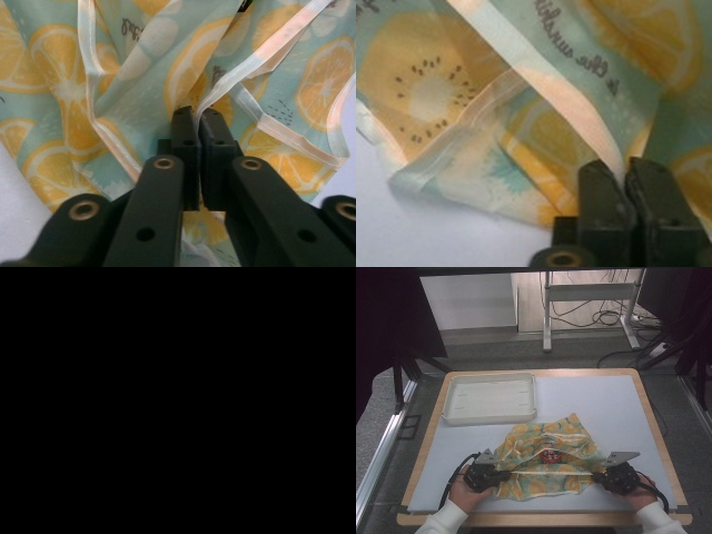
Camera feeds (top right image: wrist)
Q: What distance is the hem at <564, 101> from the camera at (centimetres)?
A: 10.0 centimetres
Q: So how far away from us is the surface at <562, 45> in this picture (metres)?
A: 0.102 metres
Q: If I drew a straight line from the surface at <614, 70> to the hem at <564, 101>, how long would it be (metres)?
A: 0.016 metres
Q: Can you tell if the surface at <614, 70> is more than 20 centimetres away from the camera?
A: no
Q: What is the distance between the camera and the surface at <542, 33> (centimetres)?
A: 10.2 centimetres
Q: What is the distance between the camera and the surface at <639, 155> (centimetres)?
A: 10.9 centimetres
